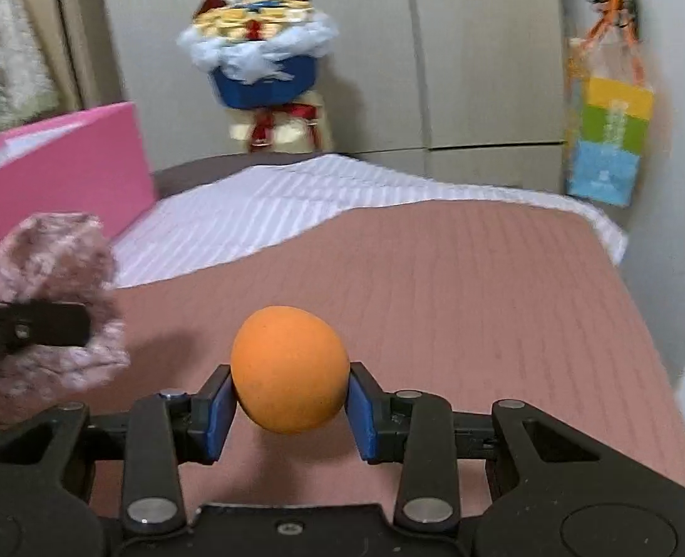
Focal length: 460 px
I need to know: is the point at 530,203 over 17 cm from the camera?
yes
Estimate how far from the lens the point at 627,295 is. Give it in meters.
0.255 m
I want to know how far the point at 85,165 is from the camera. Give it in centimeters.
33.4 cm
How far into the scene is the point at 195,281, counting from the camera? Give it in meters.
0.307 m
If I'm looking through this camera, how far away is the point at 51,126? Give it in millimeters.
422 mm
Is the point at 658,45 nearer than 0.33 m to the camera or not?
no
